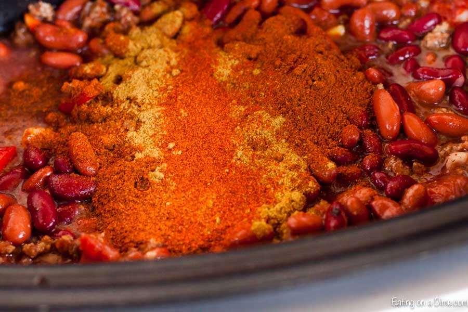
What's the mound of spice at column 223, row 130's width?
Answer:
Probably around 9.5 cm.
How wide does the hand have to open to take the red kidney bean at column 60, row 37?
Answer:
roughly 0.8 cm
Longest side of the red kidney bean at column 60, row 37 — how long?
Answer:
Roughly 2.0 cm at its longest.
The red kidney bean at column 60, row 37 or the diced tomato piece at column 96, row 249: which one is nearer the camera?
Answer:
Pretty sure it's the diced tomato piece.
